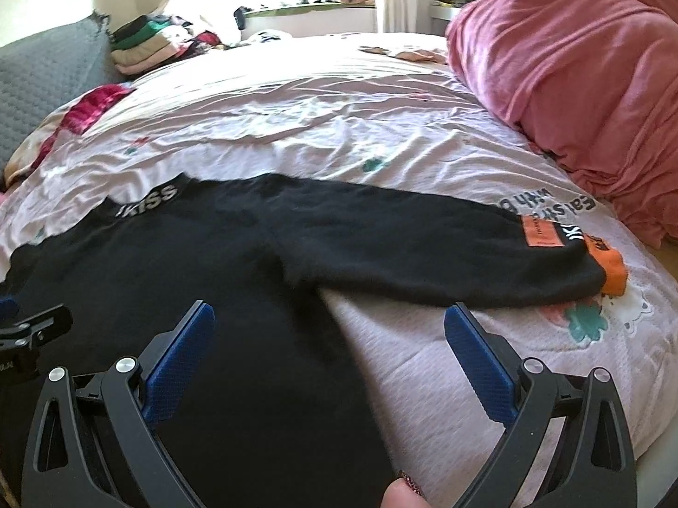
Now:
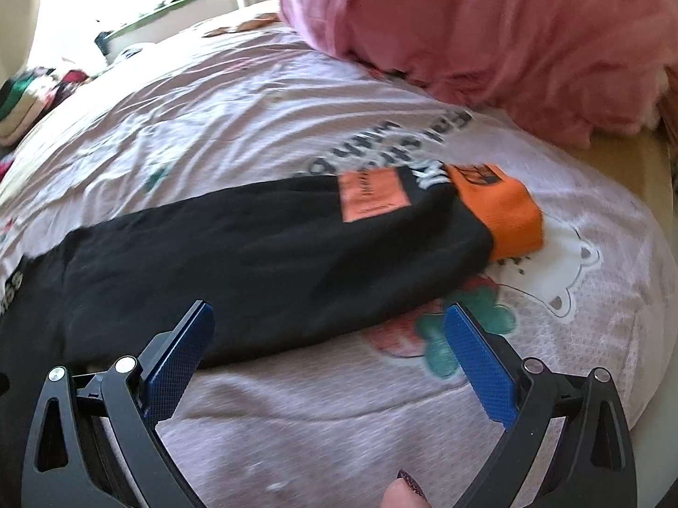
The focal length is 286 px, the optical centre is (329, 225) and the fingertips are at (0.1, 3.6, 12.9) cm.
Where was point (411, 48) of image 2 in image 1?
[567, 140]
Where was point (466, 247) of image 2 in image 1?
[590, 279]
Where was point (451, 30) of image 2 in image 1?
[598, 137]
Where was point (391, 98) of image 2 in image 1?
[548, 172]
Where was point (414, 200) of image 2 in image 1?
[565, 244]
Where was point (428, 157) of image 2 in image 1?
[567, 221]
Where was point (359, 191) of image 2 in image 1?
[534, 230]
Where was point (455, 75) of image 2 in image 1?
[591, 170]
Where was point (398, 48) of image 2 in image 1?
[559, 137]
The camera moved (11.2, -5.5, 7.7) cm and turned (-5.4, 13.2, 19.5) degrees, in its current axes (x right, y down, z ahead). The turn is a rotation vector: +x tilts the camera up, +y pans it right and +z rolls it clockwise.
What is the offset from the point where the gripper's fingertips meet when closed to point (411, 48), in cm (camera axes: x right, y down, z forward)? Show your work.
In image 1: (567, 140)
Lens distortion: too large to triangulate
Depth ≈ 23.9 cm
Right of the camera ≈ 8.3 cm
Down from the camera ≈ -17.9 cm
From the fingertips = (right, down, depth) - fingertips = (8.3, -17.9, 23.9) - (0.1, 3.6, 12.9) = (8.2, -21.5, 11.0) cm
Between the fingers? no
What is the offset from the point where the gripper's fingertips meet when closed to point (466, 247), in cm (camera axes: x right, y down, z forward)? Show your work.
In image 1: (590, 279)
Lens distortion: too large to triangulate
Depth ≈ 13.4 cm
Right of the camera ≈ 7.0 cm
Down from the camera ≈ 1.1 cm
From the fingertips = (right, down, depth) - fingertips = (7.0, 1.1, 13.4) - (0.1, 3.6, 12.9) = (6.9, -2.5, 0.5) cm
Between the fingers? no
